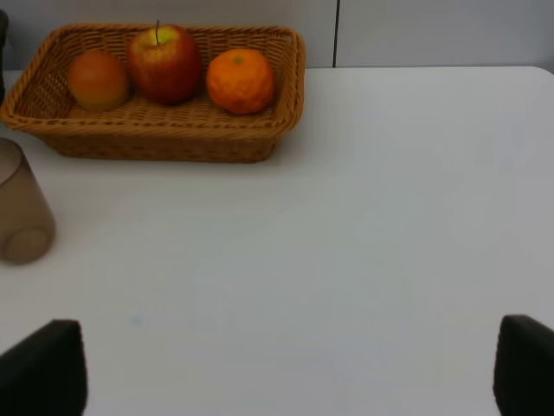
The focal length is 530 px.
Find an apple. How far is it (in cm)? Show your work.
Pixel: (162, 54)
Endpoints: (133, 79), (198, 50)
Size in the image = sqrt((198 - 133)^2 + (79 - 50)^2) = 71 px
Actual size ≈ 7.9 cm
Depth = focal length * actual size / size in the image = 530 * 7.9 / 71 = 59.0 cm
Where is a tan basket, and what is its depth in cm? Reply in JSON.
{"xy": [193, 130], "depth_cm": 50.3}
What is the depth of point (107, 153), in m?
0.554
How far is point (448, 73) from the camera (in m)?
0.681
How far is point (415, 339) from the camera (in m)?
0.428
